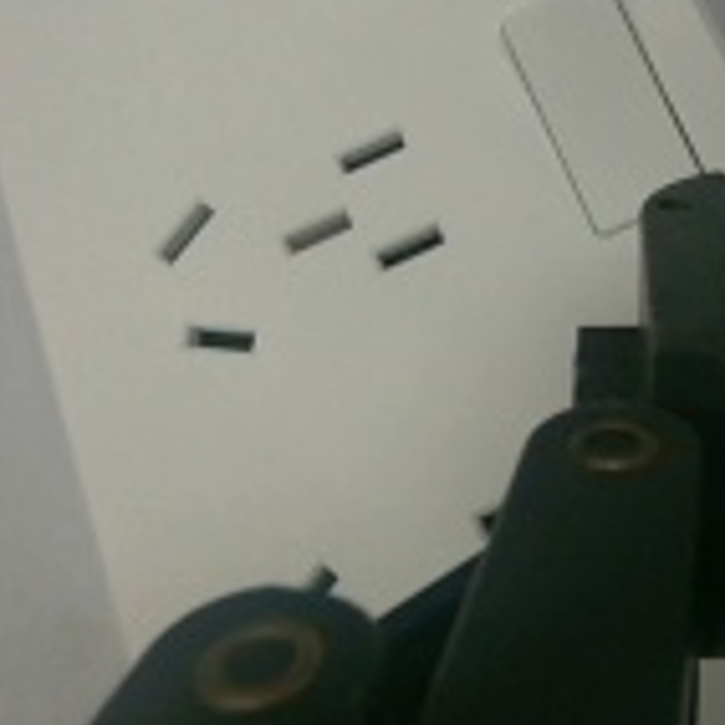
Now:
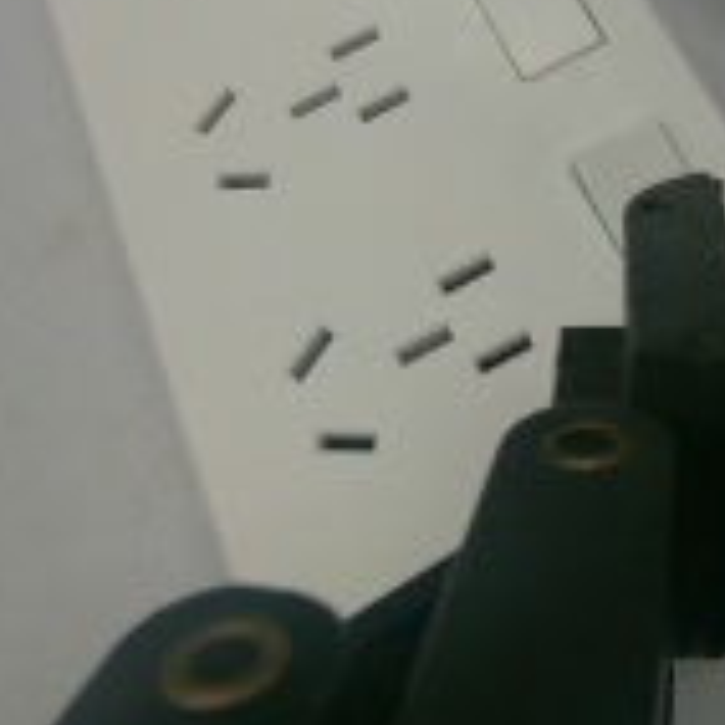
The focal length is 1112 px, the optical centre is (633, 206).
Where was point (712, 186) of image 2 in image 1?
on the gripper
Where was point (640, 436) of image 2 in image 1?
on the gripper
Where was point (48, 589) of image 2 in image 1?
out of view
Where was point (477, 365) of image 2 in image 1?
out of view
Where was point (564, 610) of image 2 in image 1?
on the gripper
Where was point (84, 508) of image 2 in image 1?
out of view
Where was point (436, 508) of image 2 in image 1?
out of view
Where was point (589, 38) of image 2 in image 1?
out of view
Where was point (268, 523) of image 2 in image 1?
out of view
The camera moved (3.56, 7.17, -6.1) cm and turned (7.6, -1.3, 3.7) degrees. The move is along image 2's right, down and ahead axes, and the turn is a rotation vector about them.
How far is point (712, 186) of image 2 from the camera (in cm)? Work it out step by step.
Match in image 1: it moves with the camera, so can't triangulate
Depth by eye ≈ 10.2 cm
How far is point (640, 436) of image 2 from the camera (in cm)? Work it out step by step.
Match in image 1: it moves with the camera, so can't triangulate
Depth by eye ≈ 7.2 cm
